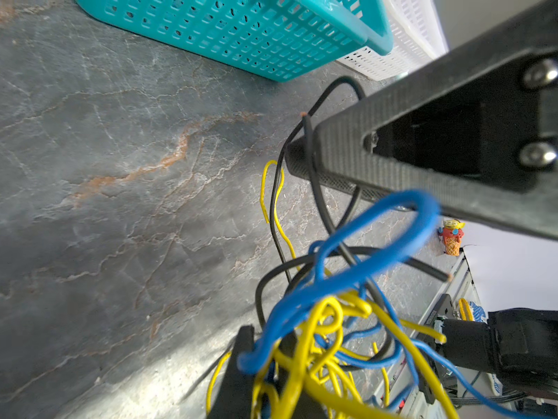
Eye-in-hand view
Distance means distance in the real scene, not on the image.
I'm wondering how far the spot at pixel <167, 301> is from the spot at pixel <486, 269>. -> 0.749 metres
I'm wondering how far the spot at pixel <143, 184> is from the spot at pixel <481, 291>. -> 0.801 metres
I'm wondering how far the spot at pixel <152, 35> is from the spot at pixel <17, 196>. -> 0.133 metres
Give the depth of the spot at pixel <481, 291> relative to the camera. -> 0.639 metres
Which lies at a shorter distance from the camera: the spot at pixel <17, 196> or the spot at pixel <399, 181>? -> the spot at pixel <399, 181>
